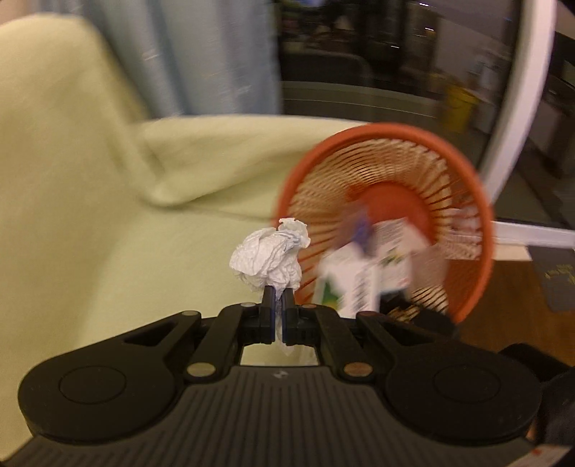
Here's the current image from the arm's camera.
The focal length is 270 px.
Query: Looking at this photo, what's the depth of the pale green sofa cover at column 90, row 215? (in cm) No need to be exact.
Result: 34
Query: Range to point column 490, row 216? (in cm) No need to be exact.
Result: 21
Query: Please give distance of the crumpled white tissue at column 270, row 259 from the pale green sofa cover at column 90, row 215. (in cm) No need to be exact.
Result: 36
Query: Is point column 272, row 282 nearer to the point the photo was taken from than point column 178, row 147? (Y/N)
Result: Y
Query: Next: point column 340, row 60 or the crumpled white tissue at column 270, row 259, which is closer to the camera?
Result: crumpled white tissue at column 270, row 259
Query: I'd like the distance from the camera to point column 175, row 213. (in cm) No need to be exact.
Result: 52
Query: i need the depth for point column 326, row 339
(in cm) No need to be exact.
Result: 8
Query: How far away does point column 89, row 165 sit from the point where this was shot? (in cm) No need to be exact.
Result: 33
